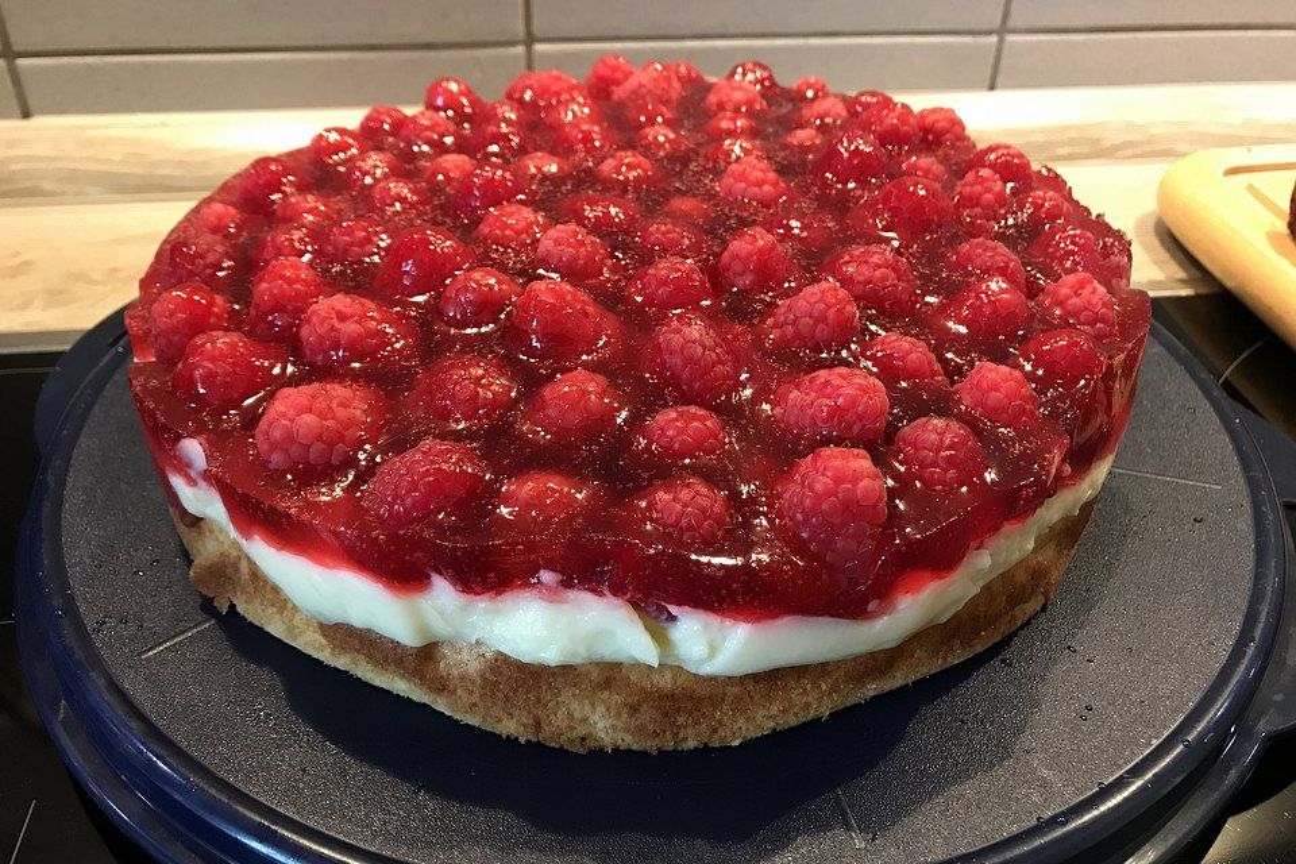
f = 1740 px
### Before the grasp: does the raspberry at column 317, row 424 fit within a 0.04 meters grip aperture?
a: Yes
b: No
a

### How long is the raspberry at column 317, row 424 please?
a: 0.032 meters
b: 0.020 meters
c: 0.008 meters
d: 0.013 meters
a

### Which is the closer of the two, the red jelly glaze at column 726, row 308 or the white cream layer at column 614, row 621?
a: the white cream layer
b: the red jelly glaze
a

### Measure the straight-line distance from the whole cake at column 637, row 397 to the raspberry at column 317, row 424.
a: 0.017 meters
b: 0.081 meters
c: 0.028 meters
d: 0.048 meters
b

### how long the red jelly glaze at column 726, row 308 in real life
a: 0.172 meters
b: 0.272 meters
b

